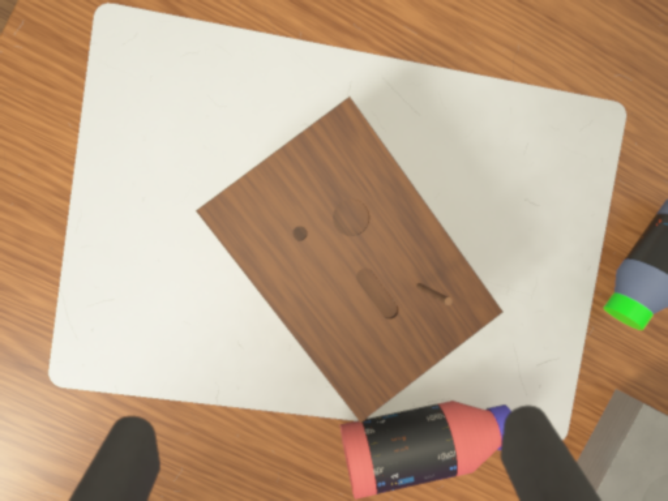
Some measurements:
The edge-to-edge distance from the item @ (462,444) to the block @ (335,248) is 1.6 cm.
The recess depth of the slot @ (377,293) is 0.5 cm.
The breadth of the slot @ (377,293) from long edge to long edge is 1.1 cm.
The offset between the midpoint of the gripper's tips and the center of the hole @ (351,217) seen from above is 7.1 cm.
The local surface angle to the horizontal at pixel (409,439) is 39°.
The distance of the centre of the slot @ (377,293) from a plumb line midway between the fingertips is 4.9 cm.
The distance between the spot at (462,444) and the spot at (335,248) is 16.2 cm.
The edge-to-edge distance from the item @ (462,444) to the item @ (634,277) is 10.5 cm.
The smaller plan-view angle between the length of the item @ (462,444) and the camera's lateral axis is 10°.
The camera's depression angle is 83°.
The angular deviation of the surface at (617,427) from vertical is 0°.
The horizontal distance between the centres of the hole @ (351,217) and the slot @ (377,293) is 5.1 cm.
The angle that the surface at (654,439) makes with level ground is 0°.
